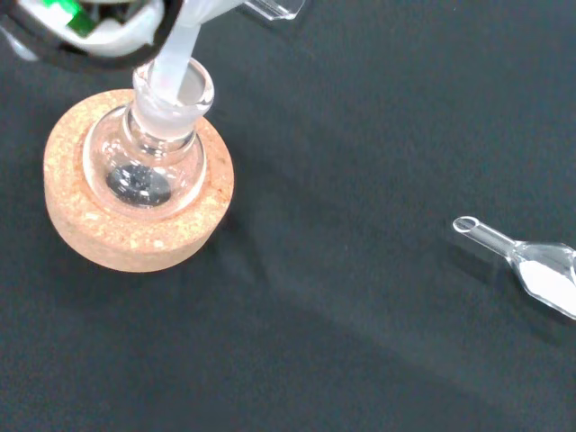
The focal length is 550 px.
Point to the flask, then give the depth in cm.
<148, 153>, 21.1cm
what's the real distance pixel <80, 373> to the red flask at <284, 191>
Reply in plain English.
I can't answer that: there isn't a red flask in the photo.
